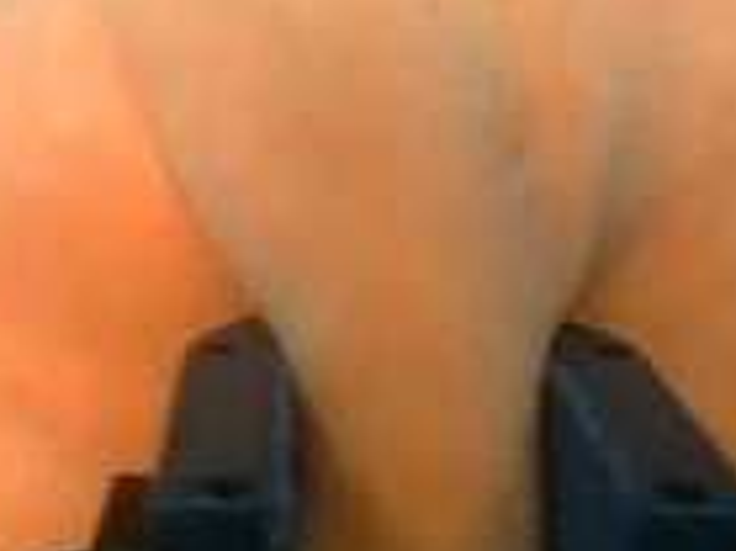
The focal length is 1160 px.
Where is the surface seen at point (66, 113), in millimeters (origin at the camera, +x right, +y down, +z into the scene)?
(-28, -15, 106)

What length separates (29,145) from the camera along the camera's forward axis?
4.20 inches

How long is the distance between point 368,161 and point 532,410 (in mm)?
25

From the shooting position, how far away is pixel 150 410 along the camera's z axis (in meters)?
0.11

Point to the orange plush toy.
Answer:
(495, 76)

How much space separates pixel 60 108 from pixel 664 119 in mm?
57

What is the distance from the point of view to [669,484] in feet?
0.25

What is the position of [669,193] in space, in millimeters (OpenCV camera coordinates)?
(29, -8, 117)

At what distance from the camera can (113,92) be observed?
0.11 metres

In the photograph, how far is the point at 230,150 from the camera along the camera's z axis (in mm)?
101

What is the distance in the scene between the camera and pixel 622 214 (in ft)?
0.38

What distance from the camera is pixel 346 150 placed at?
0.325 feet

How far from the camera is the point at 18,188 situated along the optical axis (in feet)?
0.35
